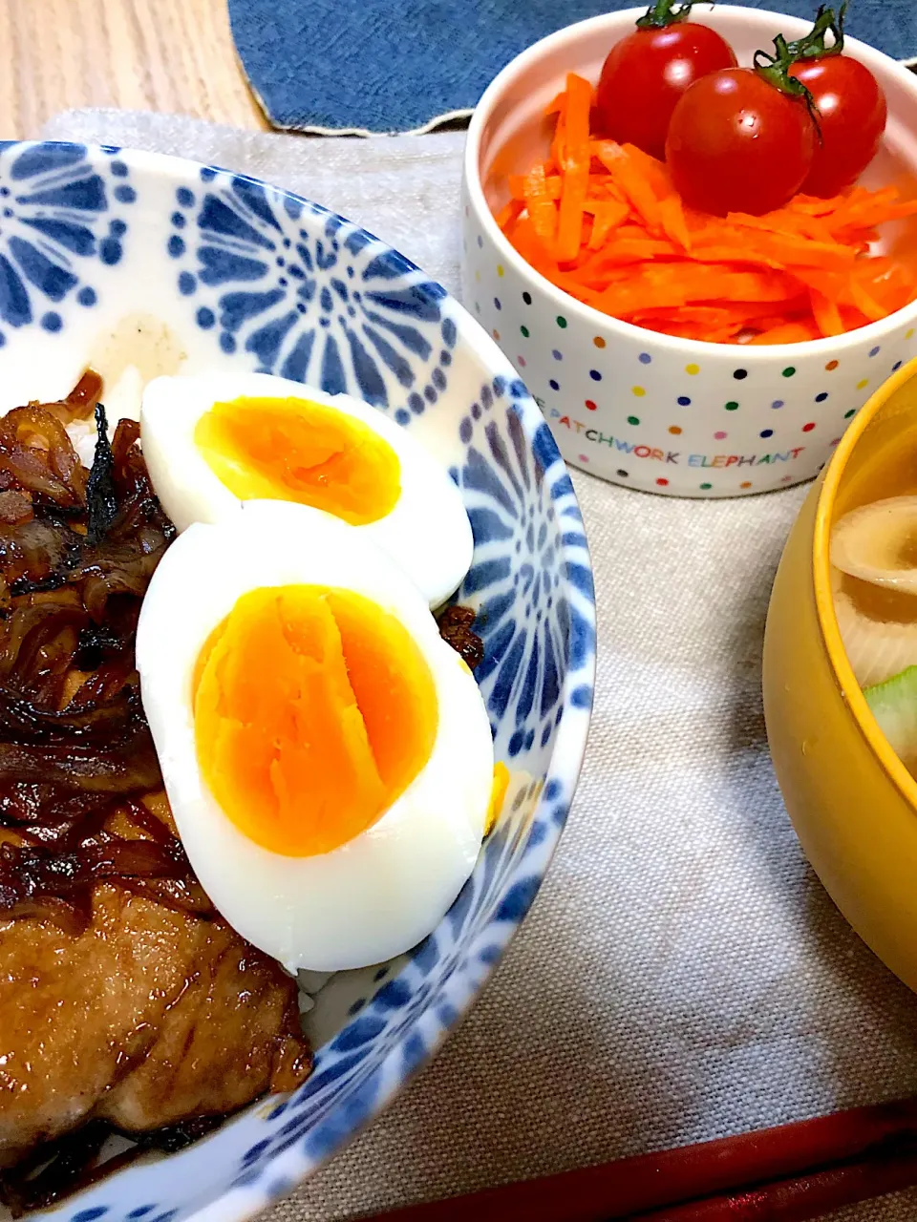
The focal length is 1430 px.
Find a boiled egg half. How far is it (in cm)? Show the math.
Position in the image: (313, 736)
Edge pixels: (240, 509), (383, 959)
Span in the image = √((383 - 240)² + (959 - 509)²) = 472 px
Actual span ≈ 5.6 cm
Depth = focal length × actual span / span in the image = 1430 × 5.6 / 472 = 17.0 cm
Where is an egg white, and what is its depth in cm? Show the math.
Position in the image: (387, 853)
Edge pixels: (229, 516), (390, 956)
Span in the image = √((390 - 229)² + (956 - 516)²) = 469 px
Actual span ≈ 5.5 cm
Depth = focal length × actual span / span in the image = 1430 × 5.5 / 469 = 16.8 cm
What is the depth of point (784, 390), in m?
0.22
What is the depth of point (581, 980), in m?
0.20
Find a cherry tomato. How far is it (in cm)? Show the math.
Position in the image: (738, 144)
Edge pixels: (665, 151), (816, 137)
Span in the image = √((816 - 665)² + (151 - 137)²) = 152 px
Actual span ≈ 2.4 cm
Depth = focal length × actual span / span in the image = 1430 × 2.4 / 152 = 22.6 cm
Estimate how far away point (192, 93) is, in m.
0.30
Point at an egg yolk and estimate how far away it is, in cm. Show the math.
Position in the image: (310, 715)
Edge pixels: (296, 854), (323, 588)
Span in the image = √((323 - 296)² + (854 - 588)²) = 267 px
Actual span ≈ 3.2 cm
Depth = focal length × actual span / span in the image = 1430 × 3.2 / 267 = 17.1 cm
